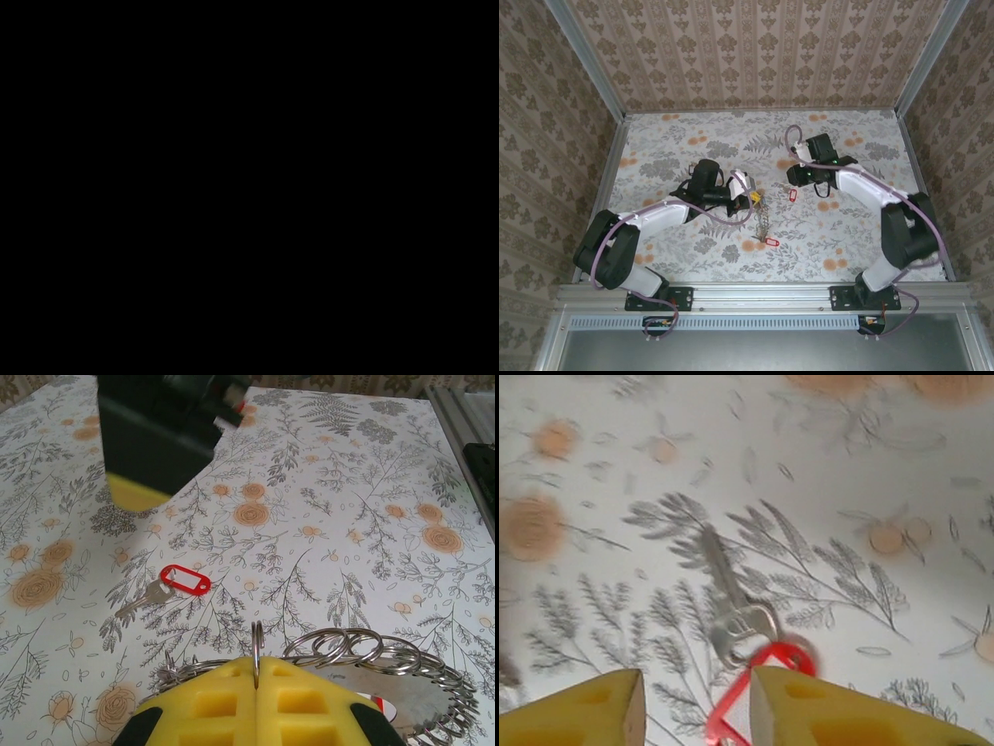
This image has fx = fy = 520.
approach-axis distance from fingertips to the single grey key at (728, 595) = 89 mm
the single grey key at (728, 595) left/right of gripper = right
